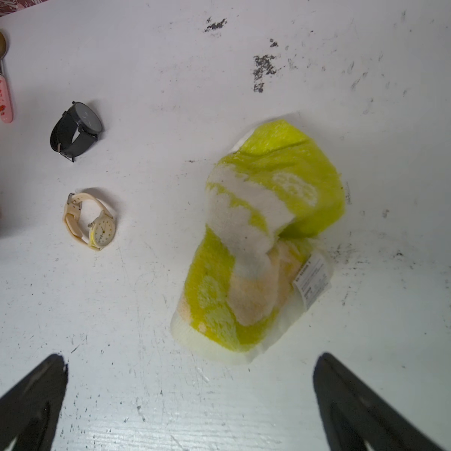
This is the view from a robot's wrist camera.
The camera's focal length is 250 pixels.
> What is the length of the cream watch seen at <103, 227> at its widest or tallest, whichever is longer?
roughly 0.069m
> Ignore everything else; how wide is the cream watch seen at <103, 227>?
roughly 0.049m
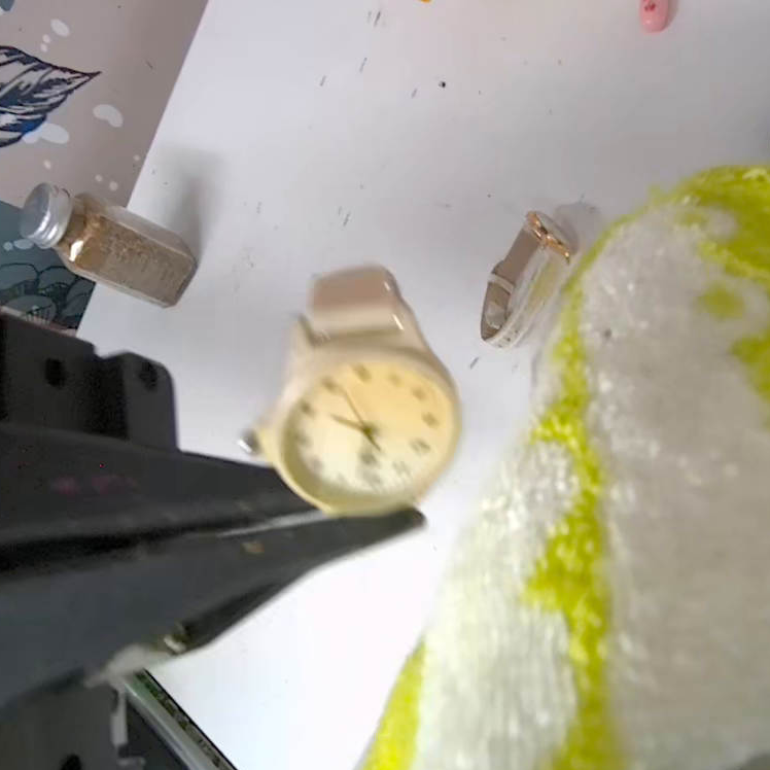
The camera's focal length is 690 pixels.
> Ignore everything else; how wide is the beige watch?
roughly 0.031m
